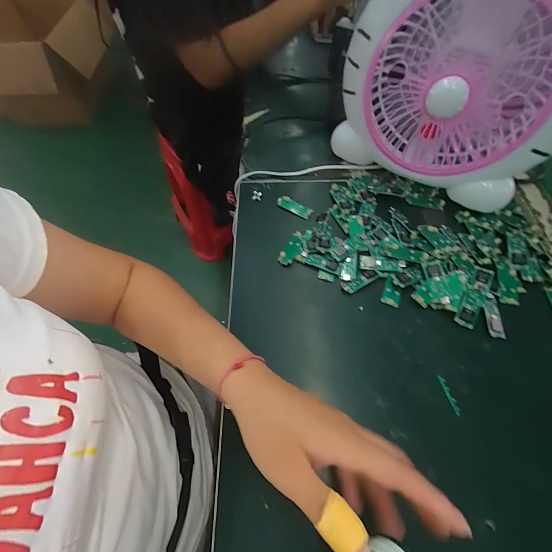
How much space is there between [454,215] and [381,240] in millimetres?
112

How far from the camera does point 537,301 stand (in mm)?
330

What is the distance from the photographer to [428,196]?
1.331 ft

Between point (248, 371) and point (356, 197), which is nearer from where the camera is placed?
point (248, 371)

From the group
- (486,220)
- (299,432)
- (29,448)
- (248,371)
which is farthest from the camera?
(486,220)

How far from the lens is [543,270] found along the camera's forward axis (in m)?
0.34

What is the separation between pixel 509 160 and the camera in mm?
318

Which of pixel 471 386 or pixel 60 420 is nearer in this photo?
pixel 60 420

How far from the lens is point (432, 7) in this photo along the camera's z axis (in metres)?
0.33

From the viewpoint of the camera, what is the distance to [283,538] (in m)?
0.35

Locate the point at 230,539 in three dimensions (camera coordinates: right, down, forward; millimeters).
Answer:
(-56, 317, 350)

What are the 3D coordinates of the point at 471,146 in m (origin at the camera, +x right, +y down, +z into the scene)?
(0.264, -0.175, 0.390)

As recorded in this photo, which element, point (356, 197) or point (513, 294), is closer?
point (513, 294)

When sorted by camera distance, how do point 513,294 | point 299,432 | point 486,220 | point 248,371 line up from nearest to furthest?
point 299,432 < point 248,371 < point 513,294 < point 486,220

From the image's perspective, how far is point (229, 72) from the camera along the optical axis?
56.0 cm

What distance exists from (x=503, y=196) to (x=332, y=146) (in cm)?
24.1

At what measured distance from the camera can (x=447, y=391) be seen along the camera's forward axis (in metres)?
0.29

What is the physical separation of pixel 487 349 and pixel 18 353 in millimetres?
391

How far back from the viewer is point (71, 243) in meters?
0.26

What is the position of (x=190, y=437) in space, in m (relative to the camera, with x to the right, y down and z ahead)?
(-0.101, 0.190, 0.340)

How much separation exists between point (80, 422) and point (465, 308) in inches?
14.06

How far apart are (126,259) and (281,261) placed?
0.579 feet

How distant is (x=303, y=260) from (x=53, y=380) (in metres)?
0.27
